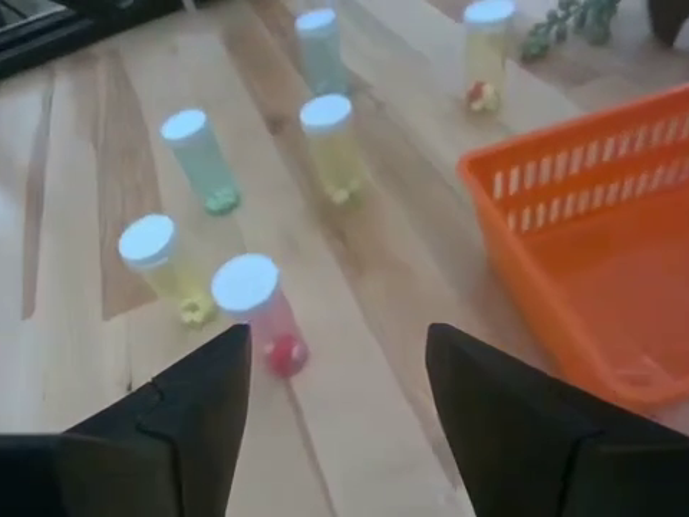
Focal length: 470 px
Operator: Say how far the tool tip is from the basket at (610, 273).
Robot: ~6.4 in
